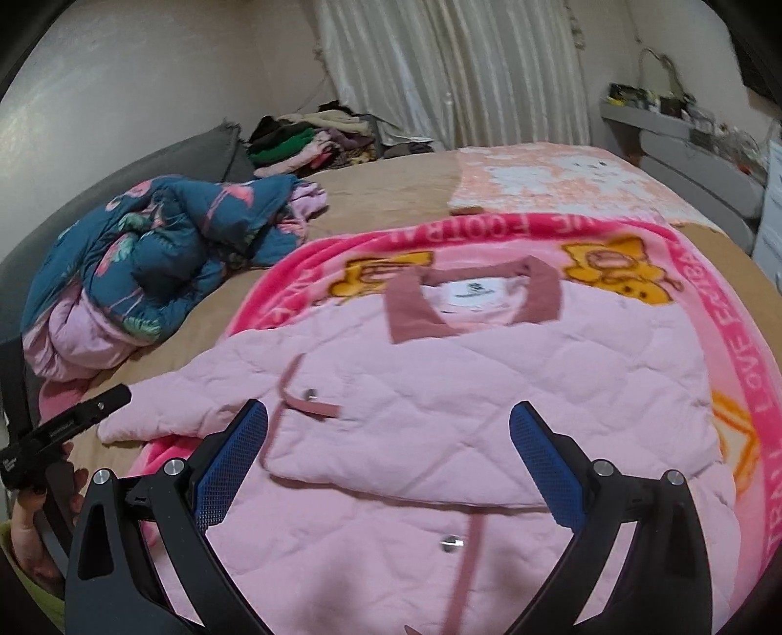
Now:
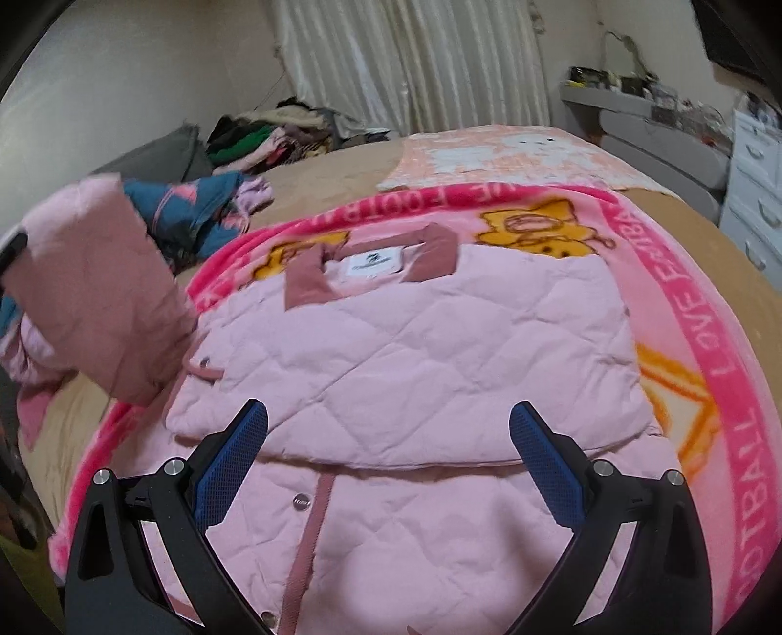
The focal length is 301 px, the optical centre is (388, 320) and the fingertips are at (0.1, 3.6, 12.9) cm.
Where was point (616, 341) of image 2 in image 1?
[700, 387]
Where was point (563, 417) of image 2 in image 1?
[670, 453]
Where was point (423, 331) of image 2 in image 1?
[558, 376]
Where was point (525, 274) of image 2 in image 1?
[630, 322]
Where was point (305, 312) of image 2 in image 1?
[424, 346]
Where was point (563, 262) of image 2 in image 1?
[655, 310]
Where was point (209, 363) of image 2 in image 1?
[316, 397]
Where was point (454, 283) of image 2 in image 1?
[573, 327]
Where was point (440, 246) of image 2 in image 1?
[545, 283]
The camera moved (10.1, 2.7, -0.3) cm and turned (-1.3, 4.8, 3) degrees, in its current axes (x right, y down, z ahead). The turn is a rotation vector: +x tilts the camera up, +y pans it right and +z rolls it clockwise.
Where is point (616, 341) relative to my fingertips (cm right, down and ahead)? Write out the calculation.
Match in image 1: (700, 387)
Lens distortion: too large to triangulate
Depth ≈ 18.2 cm
Right of the camera ≈ 17.5 cm
Down from the camera ≈ 1.6 cm
Offset = (right, down, depth) - fingertips = (17.5, 1.6, 18.2) - (0.1, 3.6, 12.9) = (17.4, -2.0, 5.3) cm
If I closed now, would that point be between the fingertips? no
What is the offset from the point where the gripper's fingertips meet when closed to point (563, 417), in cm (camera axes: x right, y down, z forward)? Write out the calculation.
Match in image 1: (670, 453)
Lens distortion: too large to triangulate
Depth ≈ 16.0 cm
Right of the camera ≈ 11.1 cm
Down from the camera ≈ 6.2 cm
Offset = (right, down, depth) - fingertips = (11.1, 6.2, 16.0) - (0.1, 3.6, 12.9) = (11.0, 2.6, 3.1) cm
If I closed now, would that point be between the fingertips? no
